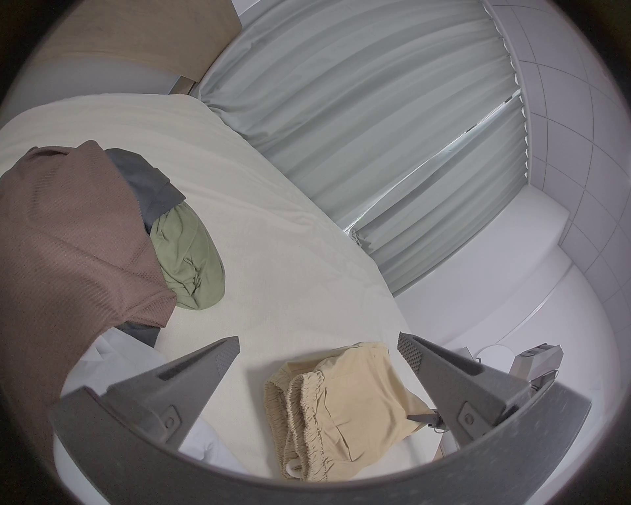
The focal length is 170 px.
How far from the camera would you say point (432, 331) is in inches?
70.60

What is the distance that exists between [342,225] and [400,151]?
0.716m

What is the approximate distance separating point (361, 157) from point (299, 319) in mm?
1104

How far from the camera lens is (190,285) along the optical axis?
0.168 metres

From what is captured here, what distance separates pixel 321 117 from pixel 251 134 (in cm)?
43.1

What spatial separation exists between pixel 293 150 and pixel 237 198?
29.96 inches

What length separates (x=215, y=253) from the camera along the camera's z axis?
0.726 ft

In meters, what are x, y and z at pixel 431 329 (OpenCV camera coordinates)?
(1.480, 0.975, 1.801)

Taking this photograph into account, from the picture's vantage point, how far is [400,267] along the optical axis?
179.9cm

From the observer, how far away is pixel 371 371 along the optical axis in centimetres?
32.6

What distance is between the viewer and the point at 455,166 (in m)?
1.071

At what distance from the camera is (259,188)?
1.810 ft

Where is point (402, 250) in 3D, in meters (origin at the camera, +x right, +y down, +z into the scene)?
(0.907, -0.030, 1.665)

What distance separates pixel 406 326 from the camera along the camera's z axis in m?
1.078

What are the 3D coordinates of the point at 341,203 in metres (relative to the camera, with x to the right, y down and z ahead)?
(0.200, -0.374, 1.260)

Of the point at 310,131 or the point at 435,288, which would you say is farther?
the point at 435,288

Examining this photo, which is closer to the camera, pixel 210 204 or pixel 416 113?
pixel 210 204

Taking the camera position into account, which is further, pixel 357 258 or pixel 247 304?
pixel 357 258

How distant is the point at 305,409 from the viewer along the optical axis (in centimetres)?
14.0

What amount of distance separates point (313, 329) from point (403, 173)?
128.4 centimetres

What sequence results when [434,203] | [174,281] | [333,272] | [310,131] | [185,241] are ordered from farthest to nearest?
[434,203]
[310,131]
[333,272]
[185,241]
[174,281]

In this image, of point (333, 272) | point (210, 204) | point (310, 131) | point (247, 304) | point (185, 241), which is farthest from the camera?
point (310, 131)

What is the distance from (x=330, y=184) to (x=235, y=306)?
3.601 feet
